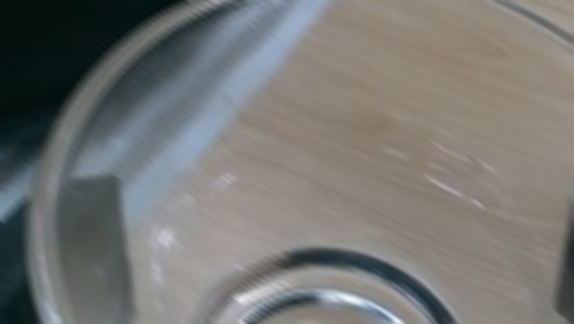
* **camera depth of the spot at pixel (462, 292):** 125 millimetres
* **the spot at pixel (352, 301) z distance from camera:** 137 millimetres
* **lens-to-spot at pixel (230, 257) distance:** 133 millimetres
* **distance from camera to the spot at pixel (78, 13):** 317 millimetres
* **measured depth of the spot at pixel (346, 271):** 138 millimetres
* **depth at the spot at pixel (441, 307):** 129 millimetres
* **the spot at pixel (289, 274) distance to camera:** 138 millimetres
